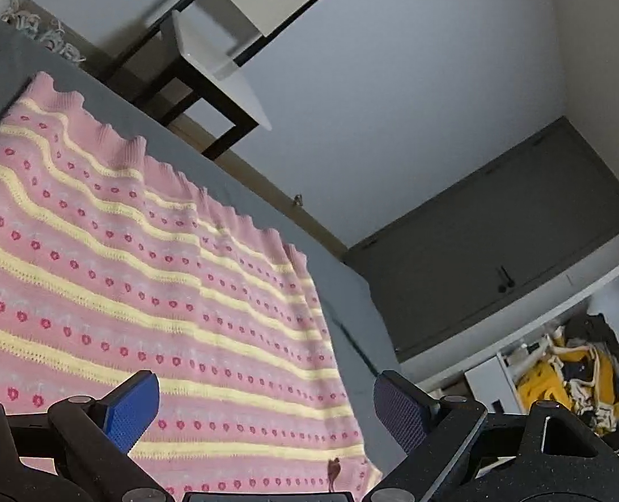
### Checking: how far is the sweater at pixel (x=133, y=269) from my camera right now? Round it.
32 centimetres.

### Would you say pixel (x=157, y=221) sits under 90 centimetres away from the camera? Return a boolean.
True

### Pixel (x=153, y=162) closer than 70 centimetres to the lens? Return a boolean.
True

### Tell me if pixel (x=615, y=188) is beyond 100 centimetres from the camera. Return a boolean.
True

### Which is closest to the camera between pixel (x=253, y=208) and pixel (x=378, y=289)?
Pixel (x=253, y=208).

